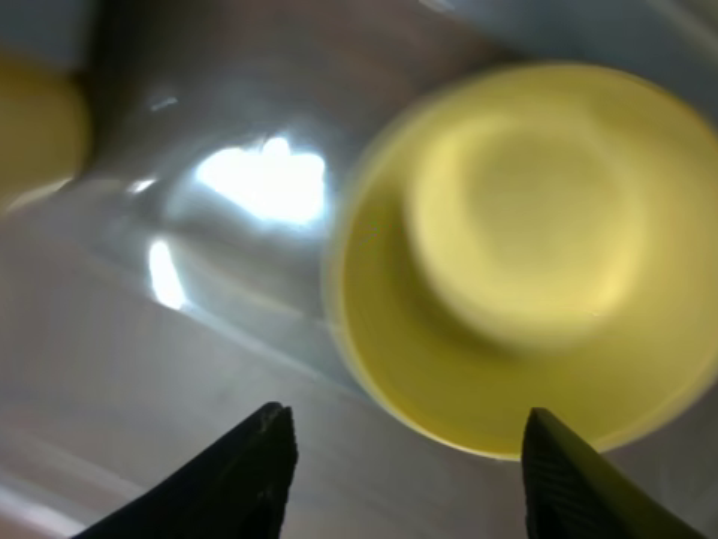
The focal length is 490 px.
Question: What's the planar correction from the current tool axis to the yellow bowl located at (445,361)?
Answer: 1.5 centimeters to the right; 3.5 centimeters down

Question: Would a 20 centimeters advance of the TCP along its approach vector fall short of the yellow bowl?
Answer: no

